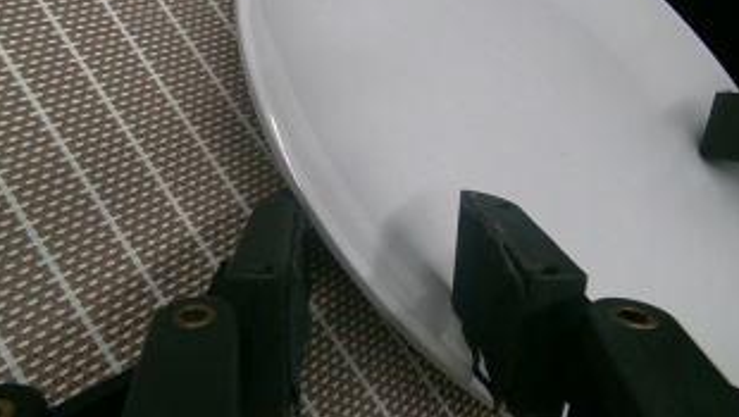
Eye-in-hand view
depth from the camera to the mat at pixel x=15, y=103 9.9 cm
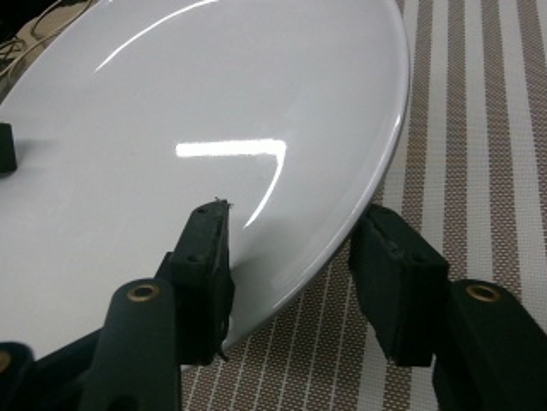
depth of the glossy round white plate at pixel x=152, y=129 16.9 cm
